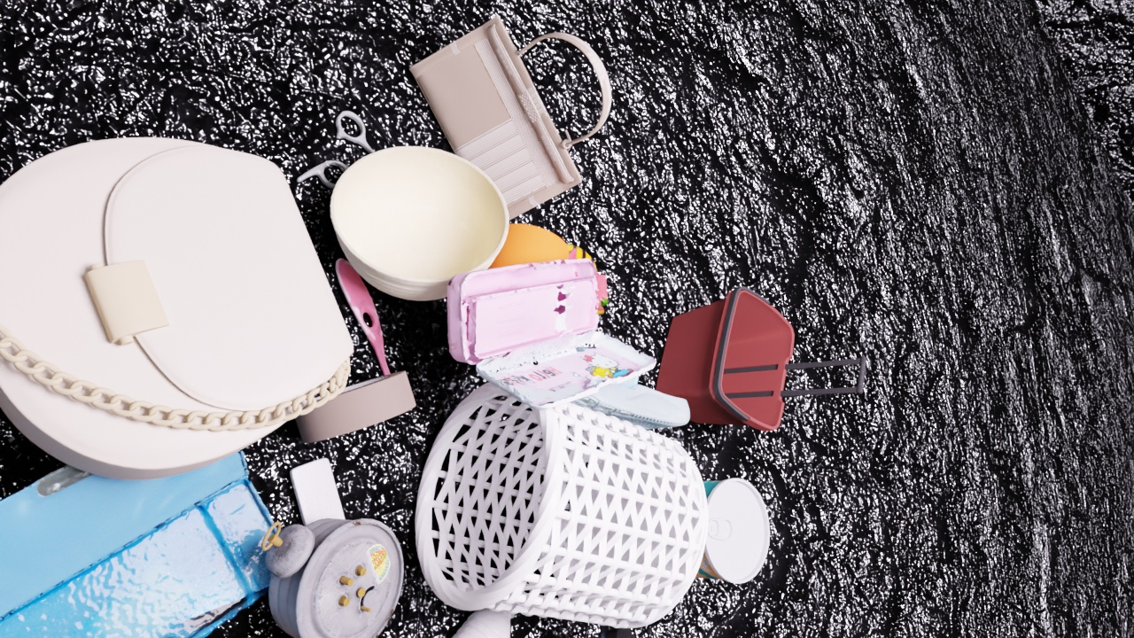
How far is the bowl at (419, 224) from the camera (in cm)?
72.2
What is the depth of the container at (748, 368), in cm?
92.1
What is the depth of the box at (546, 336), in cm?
69.9
